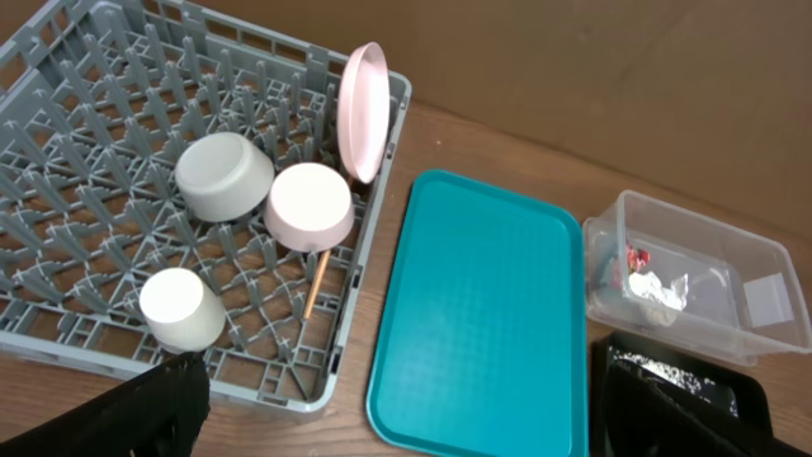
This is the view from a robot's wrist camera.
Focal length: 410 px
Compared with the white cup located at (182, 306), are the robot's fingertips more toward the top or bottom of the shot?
bottom
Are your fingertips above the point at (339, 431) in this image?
yes
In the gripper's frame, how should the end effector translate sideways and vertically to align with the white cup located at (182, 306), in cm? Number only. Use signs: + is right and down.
-21.6, 16.8
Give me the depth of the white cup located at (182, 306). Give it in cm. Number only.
39.4
